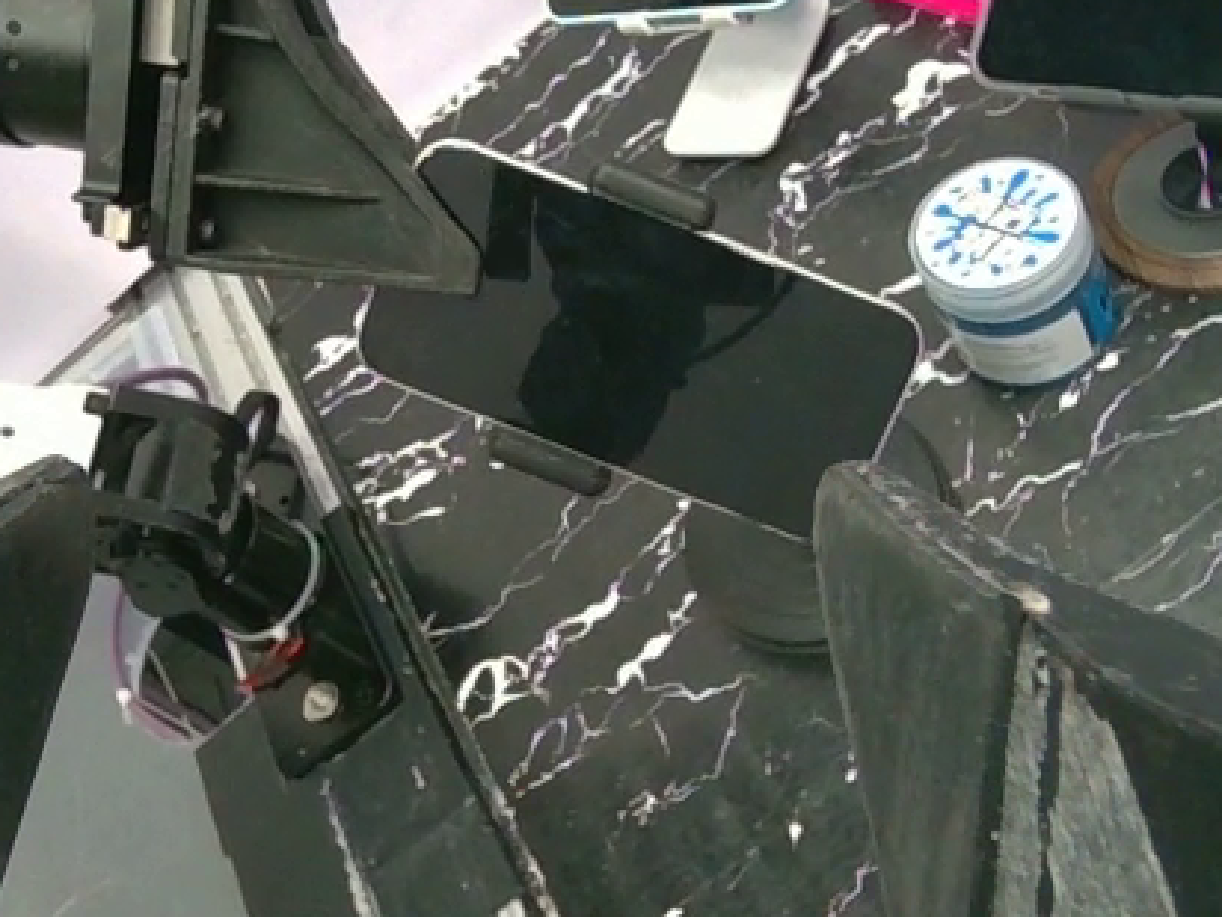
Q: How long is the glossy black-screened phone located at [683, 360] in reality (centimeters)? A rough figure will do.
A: Roughly 12 cm.
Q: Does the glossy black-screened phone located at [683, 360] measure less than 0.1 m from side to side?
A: yes
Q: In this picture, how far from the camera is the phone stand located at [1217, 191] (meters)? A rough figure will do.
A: 0.51 m, roughly.
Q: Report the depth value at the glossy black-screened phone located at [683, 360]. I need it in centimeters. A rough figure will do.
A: 36 cm, roughly.
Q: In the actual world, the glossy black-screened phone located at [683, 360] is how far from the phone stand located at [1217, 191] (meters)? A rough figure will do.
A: ~0.28 m
